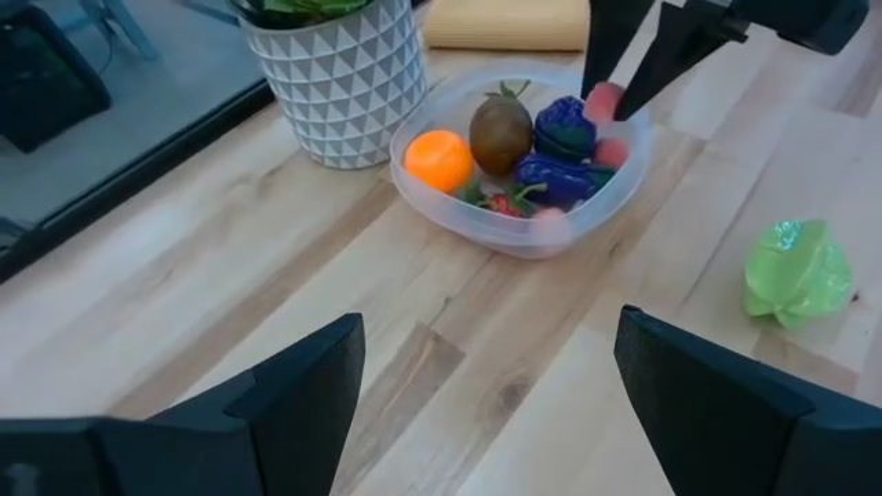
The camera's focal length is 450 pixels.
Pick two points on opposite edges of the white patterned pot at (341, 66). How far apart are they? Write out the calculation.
Actual size ≈ 12.4 cm
Edges: (276, 96), (425, 76)
Size in the image = √((425 - 276)² + (96 - 76)²) = 150 px
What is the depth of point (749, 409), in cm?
6.4
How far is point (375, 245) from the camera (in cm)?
34.3
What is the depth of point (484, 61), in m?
0.480
